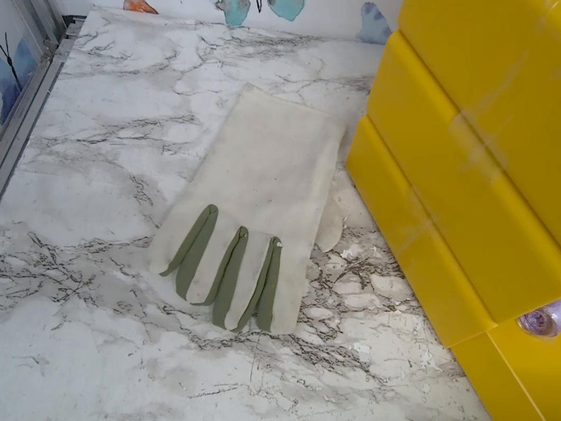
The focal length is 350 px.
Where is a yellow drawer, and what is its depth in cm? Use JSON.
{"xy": [519, 272], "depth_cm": 21.3}
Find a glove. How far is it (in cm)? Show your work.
Location: (235, 236)
Endpoints: (185, 188), (315, 235)
Apparent size = √((315 − 185)² + (235 − 188)²) = 138 px
Actual size ≈ 13.8 cm
Depth = focal length × actual size / apparent size = 350 × 13.8 / 138 = 35.0 cm
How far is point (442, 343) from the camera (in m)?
0.310
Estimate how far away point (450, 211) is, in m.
0.253
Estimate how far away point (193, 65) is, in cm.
44.0
